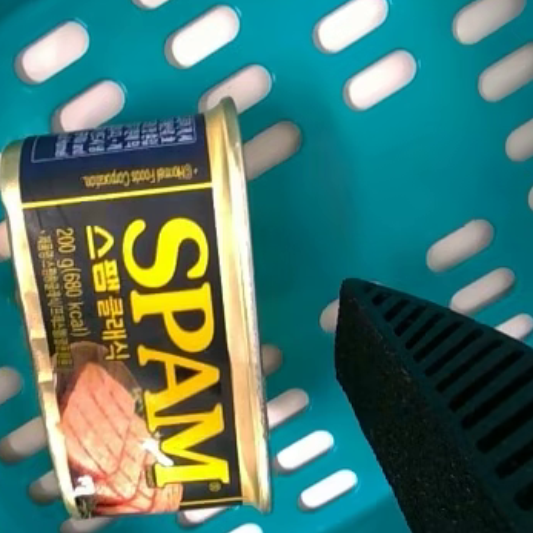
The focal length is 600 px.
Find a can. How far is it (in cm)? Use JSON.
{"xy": [126, 215], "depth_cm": 12.3}
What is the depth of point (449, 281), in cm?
18.8
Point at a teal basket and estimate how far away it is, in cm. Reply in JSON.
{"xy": [453, 99], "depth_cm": 17.3}
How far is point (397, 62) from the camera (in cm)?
17.0
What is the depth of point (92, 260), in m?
0.12
